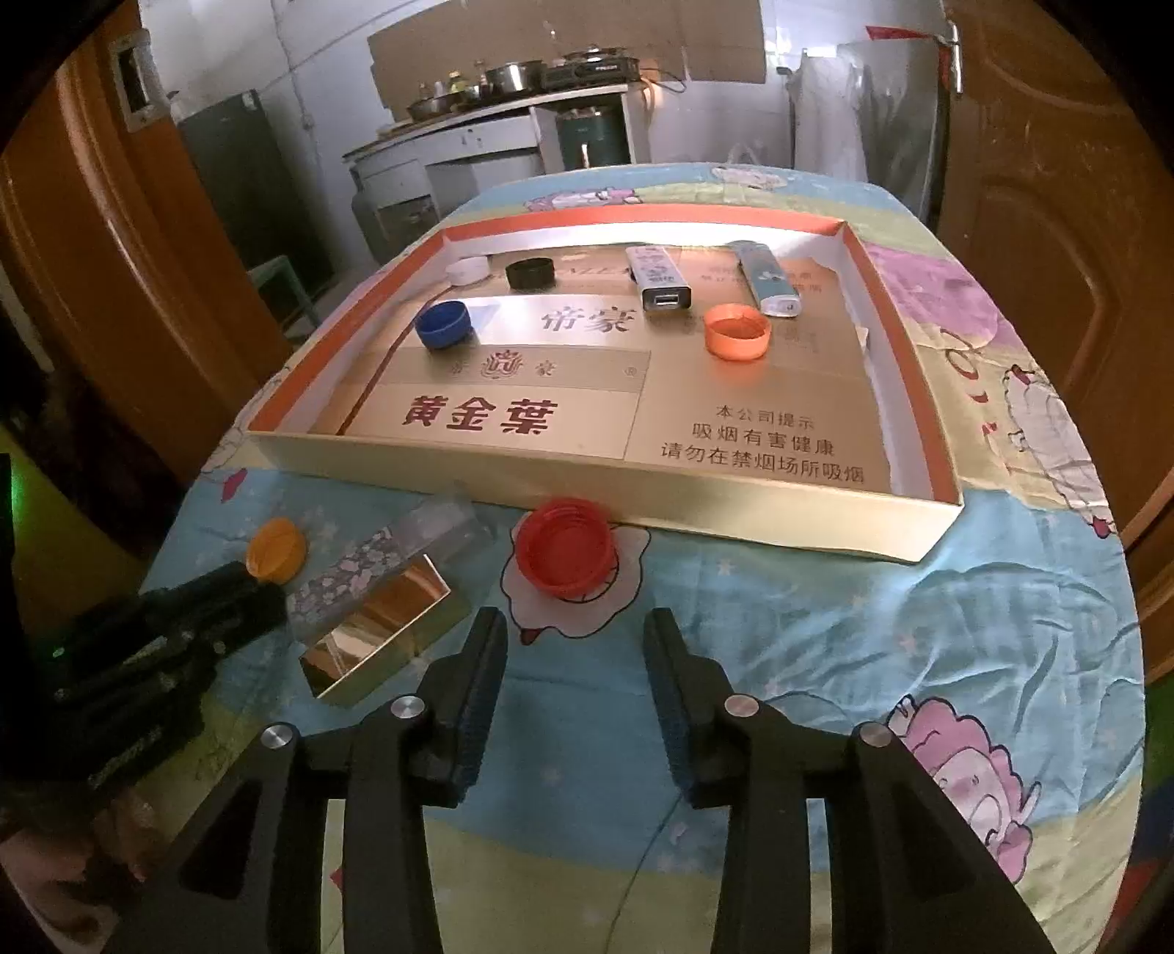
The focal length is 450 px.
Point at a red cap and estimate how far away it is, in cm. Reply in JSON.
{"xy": [566, 545], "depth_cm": 14.4}
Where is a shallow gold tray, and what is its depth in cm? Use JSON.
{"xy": [734, 514], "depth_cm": 12.7}
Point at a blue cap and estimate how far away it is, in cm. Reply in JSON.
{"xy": [445, 325], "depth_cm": 22.4}
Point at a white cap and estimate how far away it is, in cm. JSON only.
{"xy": [468, 270], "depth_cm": 27.1}
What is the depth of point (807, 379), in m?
0.172
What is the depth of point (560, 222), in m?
0.277
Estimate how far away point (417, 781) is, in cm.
6.0
